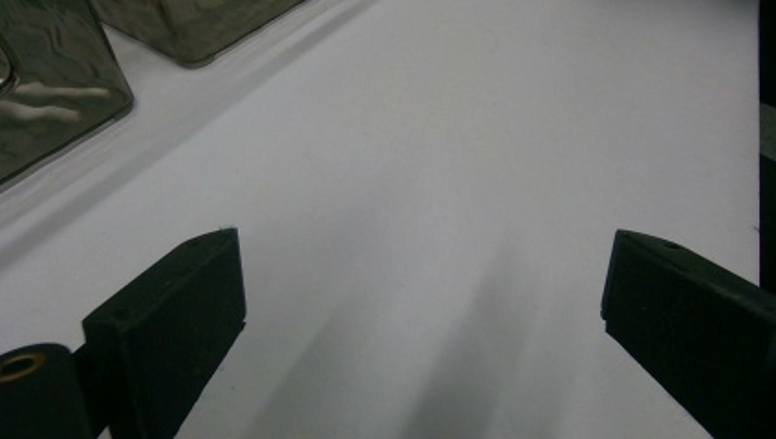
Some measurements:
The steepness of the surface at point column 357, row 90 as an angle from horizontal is 0 degrees.
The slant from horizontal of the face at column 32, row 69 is 89 degrees.
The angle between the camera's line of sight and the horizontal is 55 degrees.
